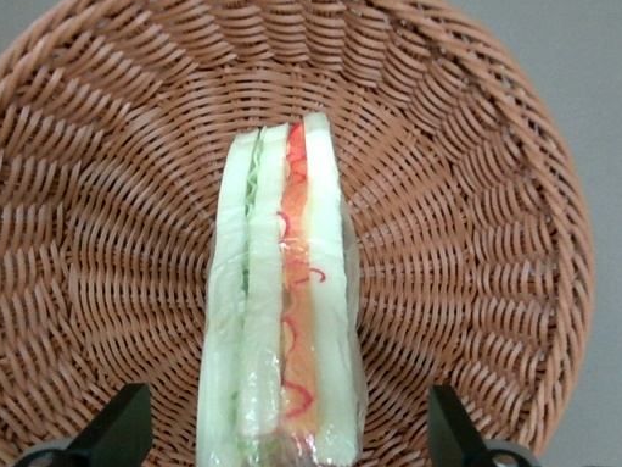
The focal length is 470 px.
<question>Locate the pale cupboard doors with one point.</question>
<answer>I can't tell, because I don't see any pale cupboard doors.</answer>
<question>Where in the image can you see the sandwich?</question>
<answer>(281, 345)</answer>
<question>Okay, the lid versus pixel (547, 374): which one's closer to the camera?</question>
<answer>I can't see the lid here.</answer>
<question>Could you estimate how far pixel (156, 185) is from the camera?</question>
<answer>About 24.6cm</answer>
